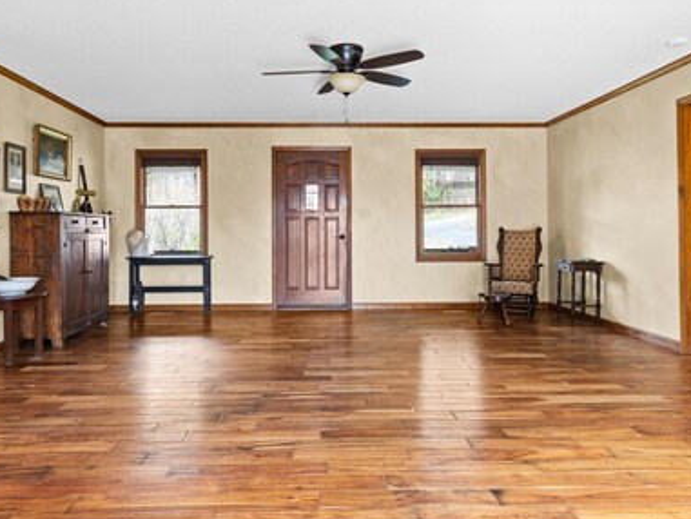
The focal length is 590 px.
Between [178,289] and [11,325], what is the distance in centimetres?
280

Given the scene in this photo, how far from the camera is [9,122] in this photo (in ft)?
17.1

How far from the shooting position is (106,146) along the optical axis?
25.2ft

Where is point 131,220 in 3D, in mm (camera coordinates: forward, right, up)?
(7711, -2853, 528)

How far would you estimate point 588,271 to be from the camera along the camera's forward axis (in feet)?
22.0

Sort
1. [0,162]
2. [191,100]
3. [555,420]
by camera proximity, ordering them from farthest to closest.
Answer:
[191,100] → [0,162] → [555,420]

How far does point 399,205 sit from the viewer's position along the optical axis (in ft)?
26.1

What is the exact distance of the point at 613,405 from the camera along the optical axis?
11.9ft

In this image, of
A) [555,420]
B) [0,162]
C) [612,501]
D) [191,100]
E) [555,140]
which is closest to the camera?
[612,501]

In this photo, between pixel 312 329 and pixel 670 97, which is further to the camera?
pixel 312 329

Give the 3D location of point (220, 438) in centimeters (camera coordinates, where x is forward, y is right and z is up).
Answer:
(304, -64, -90)

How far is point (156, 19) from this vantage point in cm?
383

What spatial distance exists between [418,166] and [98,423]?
224 inches

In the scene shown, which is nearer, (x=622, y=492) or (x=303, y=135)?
(x=622, y=492)

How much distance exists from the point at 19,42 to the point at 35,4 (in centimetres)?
92

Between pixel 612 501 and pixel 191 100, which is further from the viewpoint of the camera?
pixel 191 100

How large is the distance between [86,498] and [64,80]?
4.39m

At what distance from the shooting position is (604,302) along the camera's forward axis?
6.57 meters

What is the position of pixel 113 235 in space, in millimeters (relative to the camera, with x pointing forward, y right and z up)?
(7678, -3079, 334)

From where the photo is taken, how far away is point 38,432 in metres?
3.11

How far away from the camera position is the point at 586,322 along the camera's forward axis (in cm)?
677

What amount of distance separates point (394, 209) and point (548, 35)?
12.8 ft

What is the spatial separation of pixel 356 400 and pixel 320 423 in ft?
1.60
